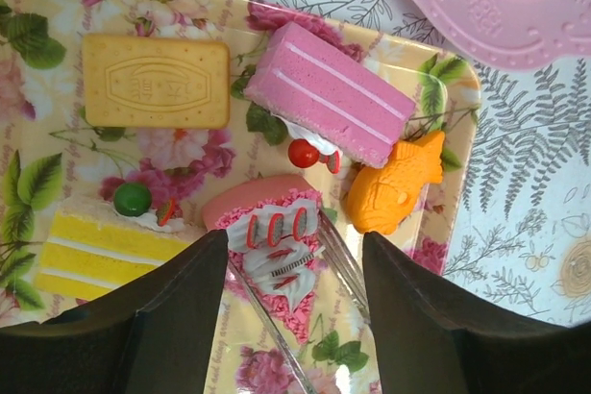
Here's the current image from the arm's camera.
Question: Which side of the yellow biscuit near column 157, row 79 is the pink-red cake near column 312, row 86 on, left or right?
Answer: right

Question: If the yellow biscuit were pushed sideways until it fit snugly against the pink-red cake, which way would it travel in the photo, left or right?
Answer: right

